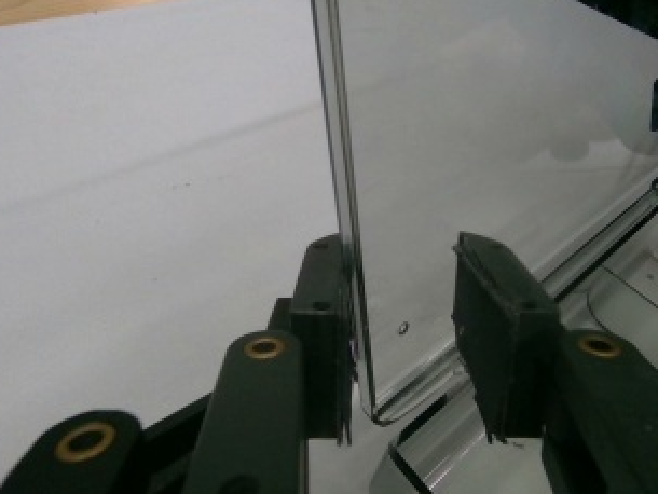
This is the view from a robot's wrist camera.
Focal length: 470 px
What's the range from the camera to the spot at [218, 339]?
0.167 m

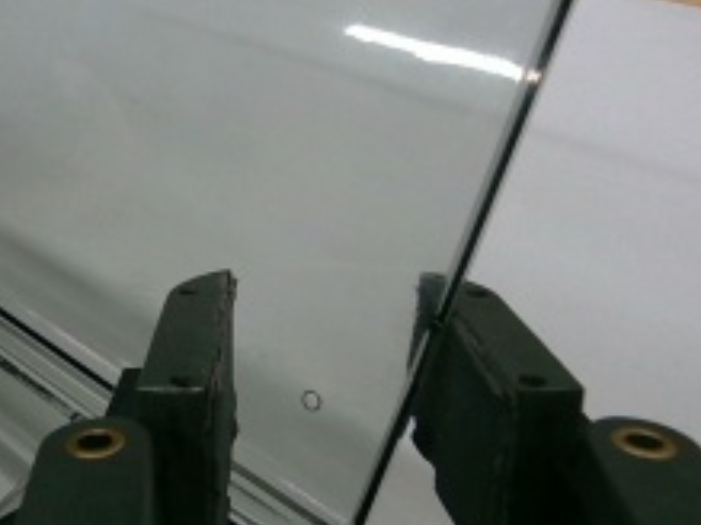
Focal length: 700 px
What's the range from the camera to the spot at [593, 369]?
0.179 m

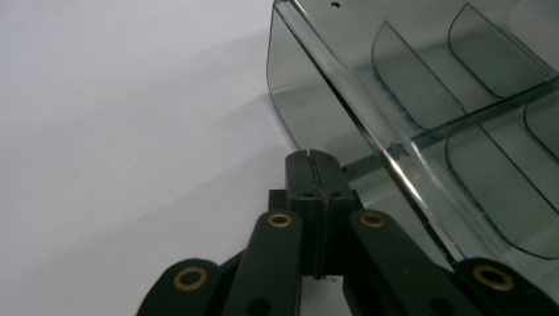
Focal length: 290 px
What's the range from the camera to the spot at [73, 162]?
0.112 m

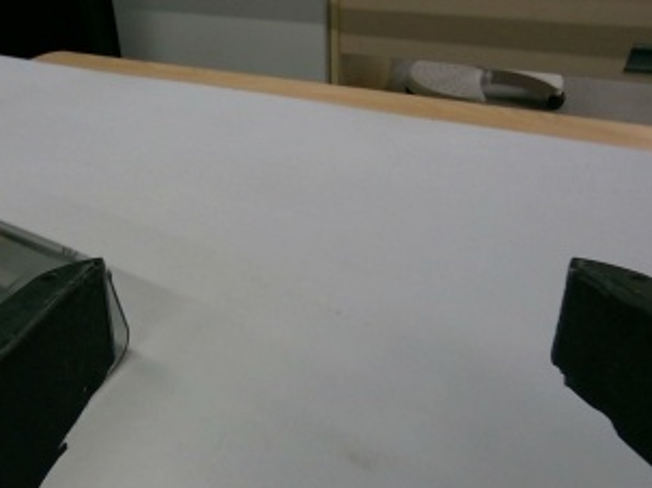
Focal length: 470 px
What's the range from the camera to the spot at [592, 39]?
1.222 m

